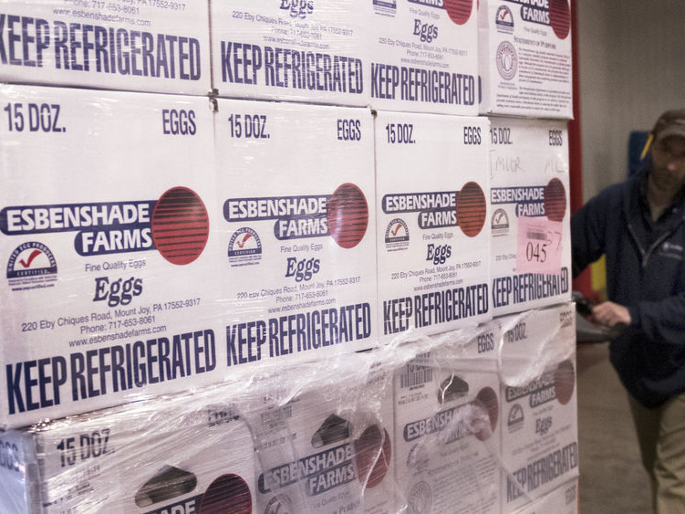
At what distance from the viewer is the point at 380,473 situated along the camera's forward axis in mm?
1651

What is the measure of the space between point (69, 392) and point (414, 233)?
81cm

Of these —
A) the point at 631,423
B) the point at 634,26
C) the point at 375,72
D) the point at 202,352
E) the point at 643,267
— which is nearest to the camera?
the point at 202,352

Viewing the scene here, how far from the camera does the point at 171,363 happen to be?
4.30ft

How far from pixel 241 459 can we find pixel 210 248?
0.37m

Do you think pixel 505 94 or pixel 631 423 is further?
pixel 631 423

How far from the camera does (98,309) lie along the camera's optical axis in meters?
1.22

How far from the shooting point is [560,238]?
2.17m

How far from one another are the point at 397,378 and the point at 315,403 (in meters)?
0.24

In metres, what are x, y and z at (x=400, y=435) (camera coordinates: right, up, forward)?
(0.12, -0.38, 1.70)

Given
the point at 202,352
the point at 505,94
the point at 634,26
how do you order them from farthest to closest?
the point at 634,26
the point at 505,94
the point at 202,352

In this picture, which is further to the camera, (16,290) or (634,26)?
(634,26)

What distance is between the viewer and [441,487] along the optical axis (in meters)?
1.79

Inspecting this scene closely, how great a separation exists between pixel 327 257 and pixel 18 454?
2.13 feet

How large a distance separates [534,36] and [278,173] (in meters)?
0.93

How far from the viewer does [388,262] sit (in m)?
1.67

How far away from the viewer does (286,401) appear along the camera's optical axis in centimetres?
141

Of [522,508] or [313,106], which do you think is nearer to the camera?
[313,106]

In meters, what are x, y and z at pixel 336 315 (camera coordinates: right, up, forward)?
(-0.01, -0.11, 1.57)

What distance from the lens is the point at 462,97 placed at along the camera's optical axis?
6.05 ft

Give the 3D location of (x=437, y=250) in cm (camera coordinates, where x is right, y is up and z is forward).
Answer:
(21, 1, 178)

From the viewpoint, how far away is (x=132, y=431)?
1238 millimetres

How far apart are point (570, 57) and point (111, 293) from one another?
145 cm
